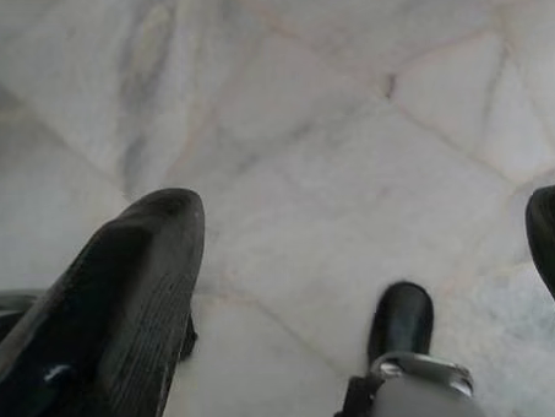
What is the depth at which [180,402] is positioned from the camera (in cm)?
66.0

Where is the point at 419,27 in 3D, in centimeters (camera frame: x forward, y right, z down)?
(62.1, 18.4, -23.5)

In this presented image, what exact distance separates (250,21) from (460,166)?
341 millimetres

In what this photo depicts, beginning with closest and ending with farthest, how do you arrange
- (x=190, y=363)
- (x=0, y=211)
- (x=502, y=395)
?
1. (x=502, y=395)
2. (x=190, y=363)
3. (x=0, y=211)

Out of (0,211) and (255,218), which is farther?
(0,211)

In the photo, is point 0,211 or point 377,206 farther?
point 0,211

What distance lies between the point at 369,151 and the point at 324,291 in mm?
187

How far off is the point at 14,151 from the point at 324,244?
50.7cm

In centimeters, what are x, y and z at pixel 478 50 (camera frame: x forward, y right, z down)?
(60.5, 25.5, -19.9)

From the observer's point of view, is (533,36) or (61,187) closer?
(533,36)

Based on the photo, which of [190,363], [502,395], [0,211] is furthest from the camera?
[0,211]

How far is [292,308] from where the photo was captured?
63.8 cm

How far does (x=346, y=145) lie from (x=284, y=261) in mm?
170

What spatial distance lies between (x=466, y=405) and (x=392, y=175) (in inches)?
15.21

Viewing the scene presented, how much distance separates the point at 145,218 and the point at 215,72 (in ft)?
2.05

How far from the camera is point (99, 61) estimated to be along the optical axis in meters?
0.72

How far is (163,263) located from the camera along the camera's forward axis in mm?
78

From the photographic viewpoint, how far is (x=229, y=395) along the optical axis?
2.122 feet

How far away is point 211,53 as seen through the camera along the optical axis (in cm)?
67.6

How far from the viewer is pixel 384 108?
0.63 meters

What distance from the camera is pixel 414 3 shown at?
2.047 feet

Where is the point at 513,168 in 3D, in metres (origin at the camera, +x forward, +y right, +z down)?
(0.593, 0.290, -0.048)

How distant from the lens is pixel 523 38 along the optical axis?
594mm
